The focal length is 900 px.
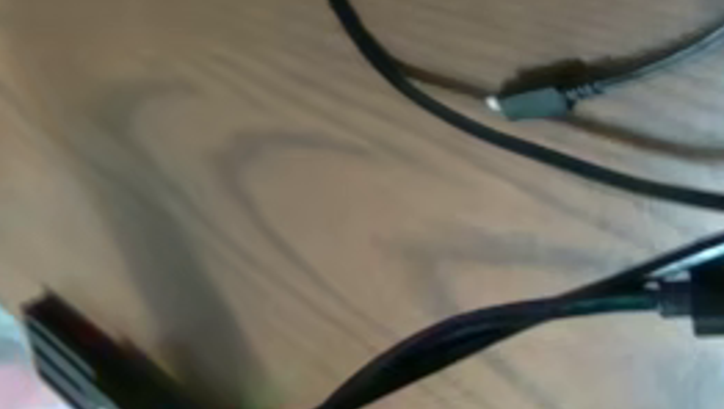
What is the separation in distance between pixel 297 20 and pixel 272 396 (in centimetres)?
19.4

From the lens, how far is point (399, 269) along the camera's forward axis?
0.32 meters

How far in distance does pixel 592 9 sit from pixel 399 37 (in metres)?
0.07

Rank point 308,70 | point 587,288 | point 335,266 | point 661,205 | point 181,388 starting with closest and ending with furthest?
1. point 661,205
2. point 587,288
3. point 308,70
4. point 335,266
5. point 181,388

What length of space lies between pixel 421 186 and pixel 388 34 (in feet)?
0.17

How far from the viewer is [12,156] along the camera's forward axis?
56.9 cm

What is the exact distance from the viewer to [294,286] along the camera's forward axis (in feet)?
1.23

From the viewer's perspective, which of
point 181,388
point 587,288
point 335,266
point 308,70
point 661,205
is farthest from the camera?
point 181,388

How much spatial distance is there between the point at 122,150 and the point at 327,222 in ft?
0.51

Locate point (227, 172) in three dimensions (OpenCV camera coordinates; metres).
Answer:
(-0.057, -0.014, 0.380)

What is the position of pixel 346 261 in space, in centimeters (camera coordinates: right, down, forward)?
(-0.6, 2.1, 34.2)

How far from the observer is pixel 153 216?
45.1 cm

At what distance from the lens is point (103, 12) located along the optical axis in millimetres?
411

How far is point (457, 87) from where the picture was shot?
267 millimetres

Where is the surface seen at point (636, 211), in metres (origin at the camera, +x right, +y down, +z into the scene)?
(0.072, 0.002, 0.236)

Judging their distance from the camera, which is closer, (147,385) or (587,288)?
(587,288)

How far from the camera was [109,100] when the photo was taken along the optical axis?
44.1 centimetres

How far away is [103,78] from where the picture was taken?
0.43m

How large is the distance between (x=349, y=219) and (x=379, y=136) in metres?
0.04

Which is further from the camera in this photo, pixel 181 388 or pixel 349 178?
pixel 181 388

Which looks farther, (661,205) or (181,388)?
(181,388)

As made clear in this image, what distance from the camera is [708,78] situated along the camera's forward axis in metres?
0.21

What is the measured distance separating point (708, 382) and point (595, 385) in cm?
3.9
